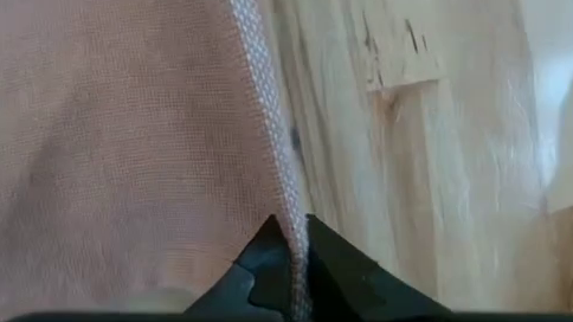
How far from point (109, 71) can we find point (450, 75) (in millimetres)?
144

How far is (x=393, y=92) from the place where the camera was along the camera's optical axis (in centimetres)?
16.9

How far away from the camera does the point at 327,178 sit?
0.16 metres

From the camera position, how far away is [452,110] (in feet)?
0.59

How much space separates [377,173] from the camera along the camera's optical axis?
0.17m

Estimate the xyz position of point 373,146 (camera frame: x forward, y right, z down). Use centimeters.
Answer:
(16.6, 3.7, -0.6)

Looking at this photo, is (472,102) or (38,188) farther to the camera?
(472,102)

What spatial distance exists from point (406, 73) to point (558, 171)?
100 millimetres

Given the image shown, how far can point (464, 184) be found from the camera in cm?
18.2

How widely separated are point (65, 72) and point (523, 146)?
203 millimetres

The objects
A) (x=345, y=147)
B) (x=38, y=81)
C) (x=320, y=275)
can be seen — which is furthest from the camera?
(x=345, y=147)

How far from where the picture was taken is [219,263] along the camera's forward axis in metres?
0.14

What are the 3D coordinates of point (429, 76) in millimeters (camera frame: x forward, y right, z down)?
(174, 63, -37)

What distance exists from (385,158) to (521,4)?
0.10 metres

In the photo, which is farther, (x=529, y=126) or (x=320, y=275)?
(x=529, y=126)

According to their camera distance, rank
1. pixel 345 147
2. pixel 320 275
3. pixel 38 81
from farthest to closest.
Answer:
pixel 345 147 > pixel 38 81 > pixel 320 275

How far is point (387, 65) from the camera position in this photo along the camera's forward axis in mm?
167

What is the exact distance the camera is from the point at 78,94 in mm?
126

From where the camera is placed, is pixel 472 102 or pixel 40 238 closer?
pixel 40 238

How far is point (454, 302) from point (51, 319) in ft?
0.61

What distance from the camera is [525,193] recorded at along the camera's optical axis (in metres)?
0.20

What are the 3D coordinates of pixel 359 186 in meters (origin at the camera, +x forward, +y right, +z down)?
(0.164, 0.030, 0.011)
